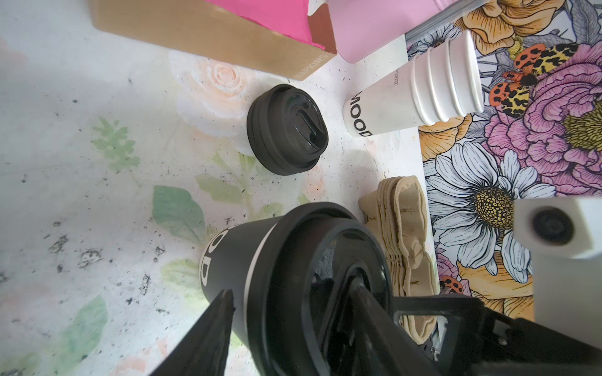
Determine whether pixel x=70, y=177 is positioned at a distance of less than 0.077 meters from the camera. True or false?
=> False.
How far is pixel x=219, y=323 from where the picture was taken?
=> Roughly 0.078 meters from the viewpoint.
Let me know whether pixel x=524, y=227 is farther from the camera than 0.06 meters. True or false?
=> True.
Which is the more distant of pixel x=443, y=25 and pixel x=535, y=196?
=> pixel x=443, y=25
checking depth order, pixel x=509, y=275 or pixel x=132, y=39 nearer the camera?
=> Pixel x=132, y=39.
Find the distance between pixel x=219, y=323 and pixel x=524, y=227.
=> approx 0.191 meters
